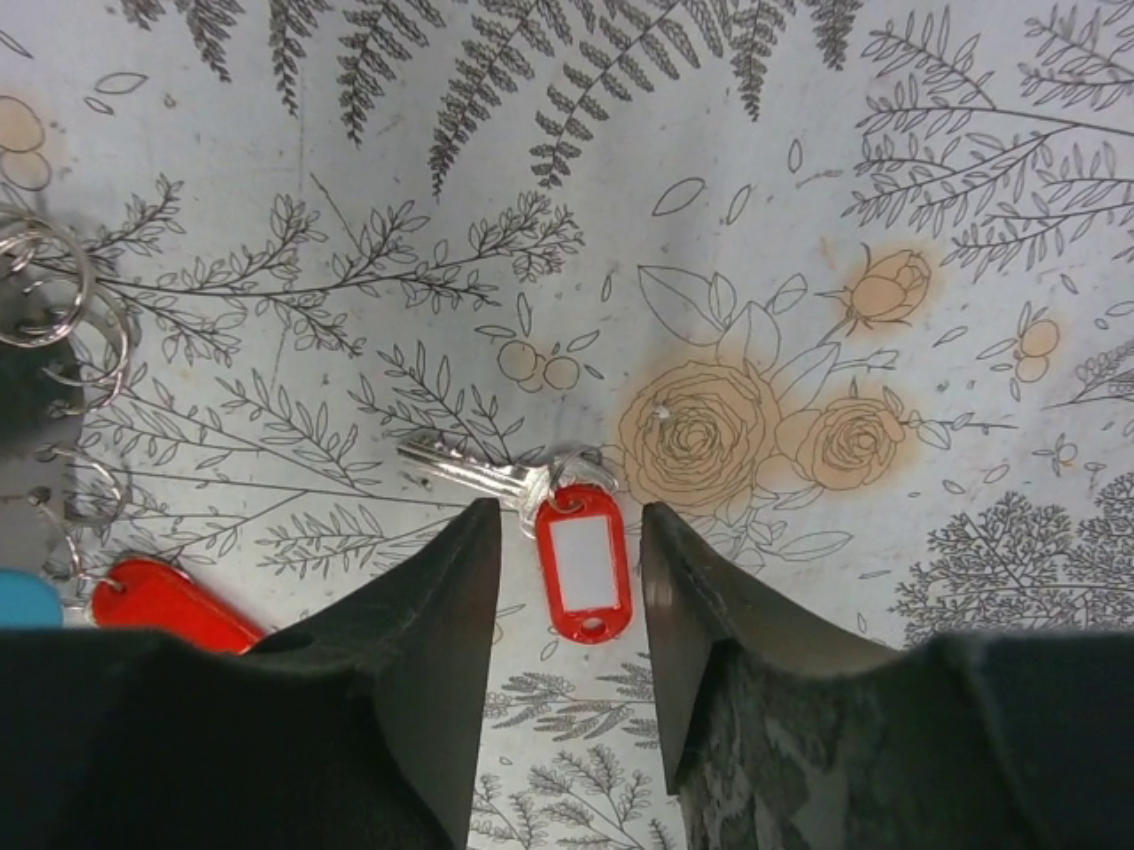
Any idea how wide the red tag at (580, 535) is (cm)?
That'd be about 2.2cm.
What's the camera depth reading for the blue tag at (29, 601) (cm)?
Looks like 14.8cm.
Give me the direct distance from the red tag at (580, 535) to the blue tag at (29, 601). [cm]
Best guess: 12.2cm.
